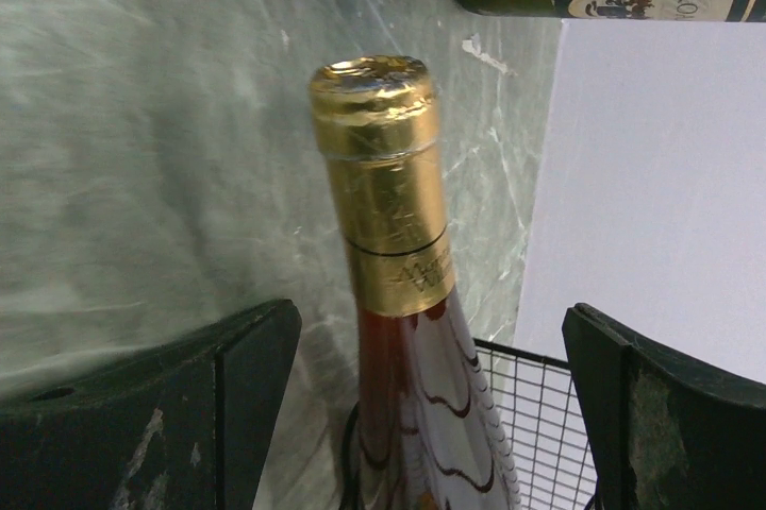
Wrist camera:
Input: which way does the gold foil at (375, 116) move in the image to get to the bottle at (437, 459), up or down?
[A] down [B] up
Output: A
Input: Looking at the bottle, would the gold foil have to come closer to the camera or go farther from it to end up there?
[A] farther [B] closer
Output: A
